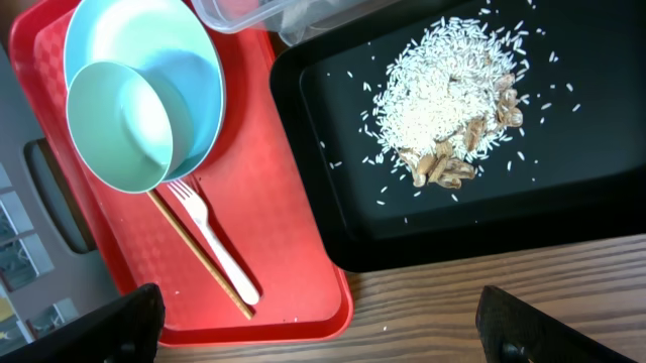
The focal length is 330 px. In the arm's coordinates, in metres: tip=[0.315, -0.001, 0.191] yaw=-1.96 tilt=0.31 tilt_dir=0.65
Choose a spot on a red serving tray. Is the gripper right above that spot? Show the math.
Red serving tray: pixel (247, 172)
Spot straight below the gripper: (383, 161)
Offset right in the picture ≈ -0.131 m
Offset up in the picture ≈ -0.019 m
Picture right, in the arm's axes = (cos(yaw), sin(yaw)) = (cos(-1.96), sin(-1.96)) = (-0.379, -0.925)
Picture up, in the arm's axes = (-sin(yaw), cos(yaw)) = (0.925, -0.379)
Move = offset right · picture right + offset up · picture up = -0.131 · (-0.379, -0.925) + (-0.019) · (0.925, -0.379) = (0.032, 0.128) m
Target = tip + move = (0.315, -0.001) + (0.032, 0.128) = (0.347, 0.127) m
Length of the move = √(0.032² + 0.128²) = 0.132 m
Lined up (within 0.02 m)? 0.132 ≥ 0.02, so no
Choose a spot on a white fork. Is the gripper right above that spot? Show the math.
White fork: pixel (196, 207)
Spot straight below the gripper: (383, 161)
Offset right in the picture ≈ -0.191 m
Offset up in the picture ≈ -0.060 m
Picture right, in the arm's axes = (cos(yaw), sin(yaw)) = (cos(-1.96), sin(-1.96)) = (-0.379, -0.925)
Picture up, in the arm's axes = (-sin(yaw), cos(yaw)) = (0.925, -0.379)
Move = offset right · picture right + offset up · picture up = -0.191 · (-0.379, -0.925) + (-0.060) · (0.925, -0.379) = (0.017, 0.199) m
Target = tip + move = (0.315, -0.001) + (0.017, 0.199) = (0.332, 0.198) m
Length of the move = √(0.017² + 0.199²) = 0.200 m
Lined up (within 0.02 m)? 0.200 ≥ 0.02, so no
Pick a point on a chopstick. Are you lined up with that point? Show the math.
Chopstick: pixel (187, 238)
Spot straight below the gripper: (383, 161)
Offset right in the picture ≈ -0.209 m
Offset up in the picture ≈ -0.099 m
Picture right, in the arm's axes = (cos(yaw), sin(yaw)) = (cos(-1.96), sin(-1.96)) = (-0.379, -0.925)
Picture up, in the arm's axes = (-sin(yaw), cos(yaw)) = (0.925, -0.379)
Move = offset right · picture right + offset up · picture up = -0.209 · (-0.379, -0.925) + (-0.099) · (0.925, -0.379) = (-0.012, 0.231) m
Target = tip + move = (0.315, -0.001) + (-0.012, 0.231) = (0.303, 0.230) m
Length of the move = √((-0.012)² + 0.231²) = 0.231 m
Lined up (within 0.02 m)? 0.231 ≥ 0.02, so no
